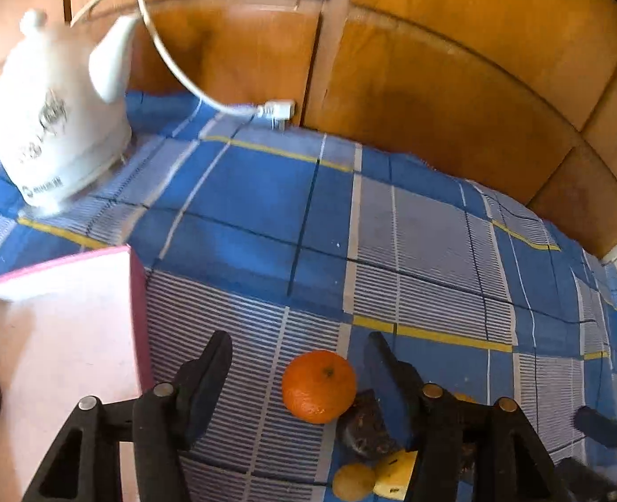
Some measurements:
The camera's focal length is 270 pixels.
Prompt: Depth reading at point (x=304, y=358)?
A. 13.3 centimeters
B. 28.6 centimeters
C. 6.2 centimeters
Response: A.

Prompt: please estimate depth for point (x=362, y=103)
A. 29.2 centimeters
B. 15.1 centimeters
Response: A.

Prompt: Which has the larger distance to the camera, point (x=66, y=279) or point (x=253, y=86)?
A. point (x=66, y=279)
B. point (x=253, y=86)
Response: B.

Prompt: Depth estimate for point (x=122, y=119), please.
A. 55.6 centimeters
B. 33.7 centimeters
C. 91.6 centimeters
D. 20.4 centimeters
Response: D.

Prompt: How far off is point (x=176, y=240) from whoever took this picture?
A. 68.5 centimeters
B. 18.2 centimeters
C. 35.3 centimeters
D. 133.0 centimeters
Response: B.

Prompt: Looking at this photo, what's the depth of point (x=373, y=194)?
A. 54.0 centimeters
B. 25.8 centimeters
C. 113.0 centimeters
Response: B.

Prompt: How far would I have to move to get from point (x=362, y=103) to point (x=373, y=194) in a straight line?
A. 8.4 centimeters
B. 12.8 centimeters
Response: B.

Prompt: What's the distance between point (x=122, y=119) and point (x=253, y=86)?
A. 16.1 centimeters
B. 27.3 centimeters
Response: A.

